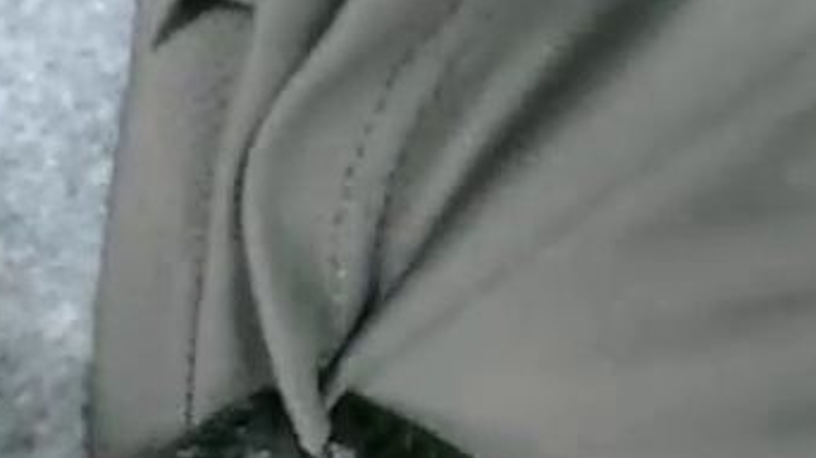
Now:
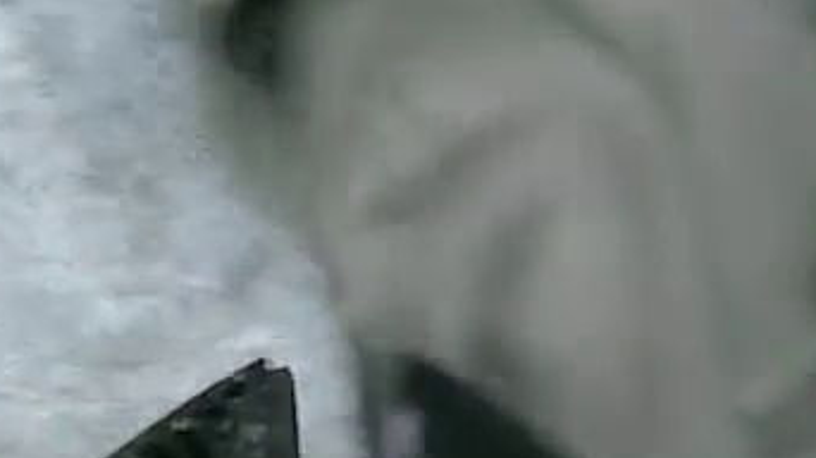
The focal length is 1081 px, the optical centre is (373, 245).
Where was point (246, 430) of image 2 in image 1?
on the gripper
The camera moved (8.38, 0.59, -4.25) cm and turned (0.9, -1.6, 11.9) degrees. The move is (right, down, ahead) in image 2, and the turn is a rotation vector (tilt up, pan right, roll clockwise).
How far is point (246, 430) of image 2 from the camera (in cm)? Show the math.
Match in image 1: it moves with the camera, so can't triangulate
Depth ≈ 11.9 cm
